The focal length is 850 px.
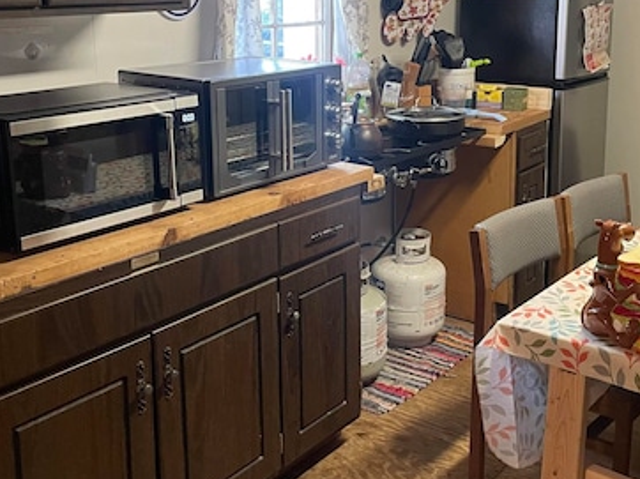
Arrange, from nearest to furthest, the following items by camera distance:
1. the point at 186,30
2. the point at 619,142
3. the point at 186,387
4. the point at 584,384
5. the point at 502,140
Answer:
1. the point at 584,384
2. the point at 186,387
3. the point at 186,30
4. the point at 502,140
5. the point at 619,142

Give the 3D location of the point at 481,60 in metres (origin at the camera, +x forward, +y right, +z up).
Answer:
(4.12, 0.80, 0.88)

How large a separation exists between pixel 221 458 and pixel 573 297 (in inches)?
41.5

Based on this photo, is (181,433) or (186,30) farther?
(186,30)

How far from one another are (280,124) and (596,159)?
8.72 feet

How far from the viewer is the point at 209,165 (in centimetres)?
230

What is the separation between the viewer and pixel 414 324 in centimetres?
360

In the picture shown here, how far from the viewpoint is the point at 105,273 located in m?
2.00

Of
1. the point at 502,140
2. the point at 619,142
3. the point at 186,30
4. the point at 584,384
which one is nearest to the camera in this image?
the point at 584,384

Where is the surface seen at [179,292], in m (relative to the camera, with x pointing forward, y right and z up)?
(2.18, -0.35, -0.13)

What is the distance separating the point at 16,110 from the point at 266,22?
1576mm

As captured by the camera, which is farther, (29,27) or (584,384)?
(29,27)

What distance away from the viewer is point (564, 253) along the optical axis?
2.71 meters

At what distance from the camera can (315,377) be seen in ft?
8.84

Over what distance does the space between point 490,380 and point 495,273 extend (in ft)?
1.55

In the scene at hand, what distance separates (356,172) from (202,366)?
788 millimetres

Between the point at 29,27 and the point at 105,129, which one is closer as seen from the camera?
the point at 105,129

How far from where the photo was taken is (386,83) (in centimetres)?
378

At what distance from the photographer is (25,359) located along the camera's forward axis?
1.87 m

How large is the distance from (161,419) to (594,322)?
1093 mm

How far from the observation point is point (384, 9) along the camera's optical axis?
12.6 feet

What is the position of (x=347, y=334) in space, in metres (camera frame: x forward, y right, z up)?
(2.80, 0.09, -0.31)

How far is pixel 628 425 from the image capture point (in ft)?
7.52
